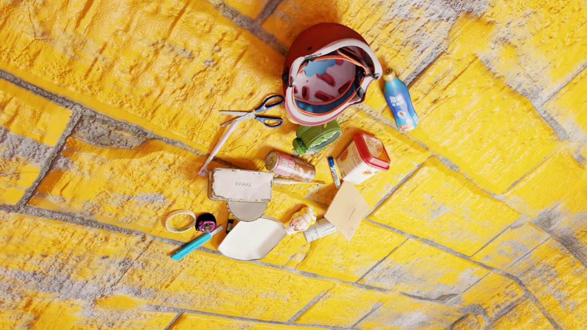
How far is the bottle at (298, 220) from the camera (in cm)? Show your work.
Endpoints: (286, 231), (313, 211)
Actual span ≈ 10.9 cm
Span in the image = √((313 - 286)² + (231 - 211)²) = 34 px
Focal length ≈ 420 px
Depth = focal length · actual span / span in the image = 420 · 10.9 / 34 = 134.6 cm
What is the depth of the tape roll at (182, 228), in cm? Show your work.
Endpoints: (164, 221), (196, 221)
Actual span ≈ 9.0 cm
Span in the image = 196 - 164 = 32 px
Depth = focal length · actual span / span in the image = 420 · 9.0 / 32 = 118.1 cm
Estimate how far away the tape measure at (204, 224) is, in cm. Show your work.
Endpoints: (195, 224), (216, 224)
Actual span ≈ 6.2 cm
Span in the image = 216 - 195 = 21 px
Depth = focal length · actual span / span in the image = 420 · 6.2 / 21 = 124.0 cm
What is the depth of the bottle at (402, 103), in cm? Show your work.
Endpoints: (387, 68), (410, 130)
Actual span ≈ 18.0 cm
Span in the image = √((410 - 387)² + (130 - 68)²) = 66 px
Depth = focal length · actual span / span in the image = 420 · 18.0 / 66 = 114.5 cm
